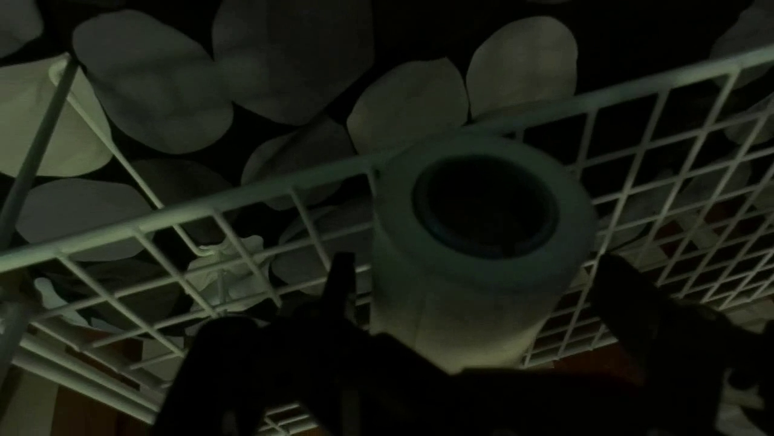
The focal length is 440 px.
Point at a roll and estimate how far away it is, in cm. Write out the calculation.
Pixel: (468, 307)
Opposite edges: (375, 199), (560, 295)
Size in pixels = √((560 - 375)² + (295 - 199)²) = 208 px
Actual size ≈ 5.7 cm
Distance = focal length · actual size / size in pixels = 440 · 5.7 / 208 = 12.1 cm
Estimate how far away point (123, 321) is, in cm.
45.7
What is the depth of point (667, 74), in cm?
15.1
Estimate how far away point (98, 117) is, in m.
0.289
